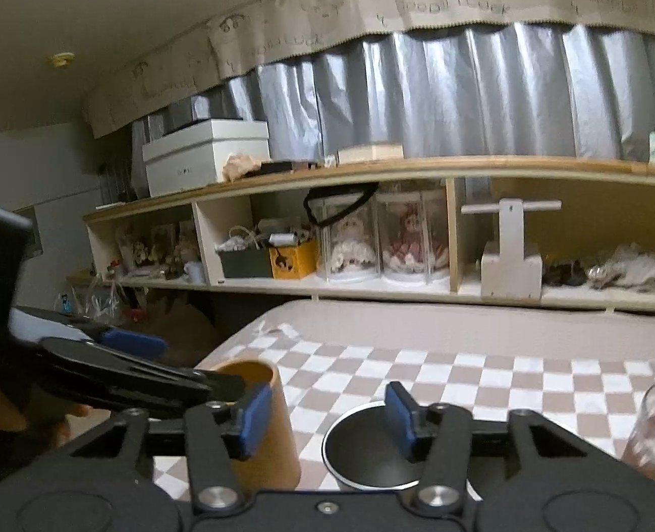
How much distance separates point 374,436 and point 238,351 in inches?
14.51

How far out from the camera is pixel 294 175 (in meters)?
0.851

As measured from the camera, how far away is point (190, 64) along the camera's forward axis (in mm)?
1237

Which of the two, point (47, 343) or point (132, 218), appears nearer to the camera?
point (47, 343)

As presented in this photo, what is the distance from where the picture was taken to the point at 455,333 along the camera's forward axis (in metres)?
0.631

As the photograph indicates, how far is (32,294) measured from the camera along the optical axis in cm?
172.9

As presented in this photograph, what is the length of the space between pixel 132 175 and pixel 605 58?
182.6 centimetres

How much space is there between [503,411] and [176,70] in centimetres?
153.4

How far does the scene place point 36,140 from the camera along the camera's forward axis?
66.80 inches

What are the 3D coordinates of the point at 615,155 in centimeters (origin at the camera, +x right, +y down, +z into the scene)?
(76.7, -31.7, 75.8)

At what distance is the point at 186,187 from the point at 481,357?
2.935 feet

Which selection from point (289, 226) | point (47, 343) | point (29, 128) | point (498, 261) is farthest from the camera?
point (29, 128)

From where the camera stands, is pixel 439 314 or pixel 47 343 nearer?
pixel 47 343

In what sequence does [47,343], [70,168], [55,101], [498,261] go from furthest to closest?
[70,168]
[55,101]
[498,261]
[47,343]

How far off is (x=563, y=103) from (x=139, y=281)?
4.873 feet

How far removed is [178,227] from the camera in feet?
4.625

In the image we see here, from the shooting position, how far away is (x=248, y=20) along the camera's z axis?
3.576 ft

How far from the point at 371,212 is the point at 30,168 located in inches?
82.97

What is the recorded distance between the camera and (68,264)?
197.8cm

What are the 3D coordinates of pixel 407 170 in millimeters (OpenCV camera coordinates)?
(162, -196, 741)

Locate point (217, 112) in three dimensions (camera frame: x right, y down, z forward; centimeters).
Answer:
(-41.0, -58.3, 129.3)

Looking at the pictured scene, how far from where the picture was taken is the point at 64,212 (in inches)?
76.47

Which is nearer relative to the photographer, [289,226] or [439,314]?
[439,314]
